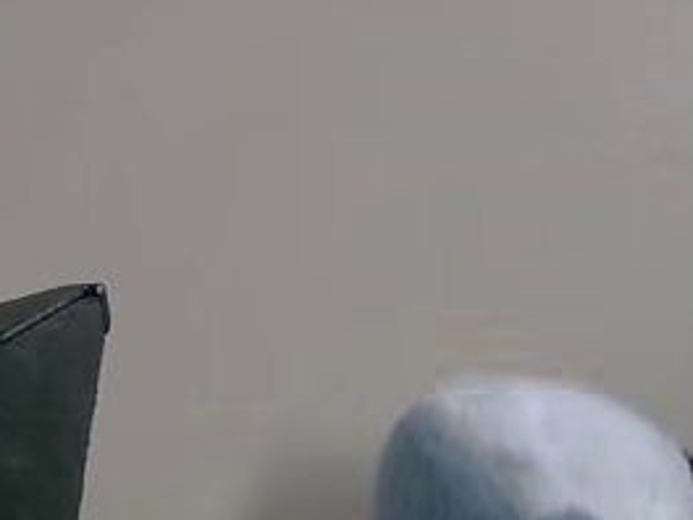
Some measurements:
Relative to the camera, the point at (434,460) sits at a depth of 225 mm.
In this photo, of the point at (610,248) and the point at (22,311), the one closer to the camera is the point at (22,311).
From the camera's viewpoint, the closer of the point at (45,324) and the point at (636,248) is the point at (45,324).
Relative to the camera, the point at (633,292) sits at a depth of 379 mm.
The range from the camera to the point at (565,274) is 384 mm.
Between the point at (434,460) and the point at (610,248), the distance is 197 mm.
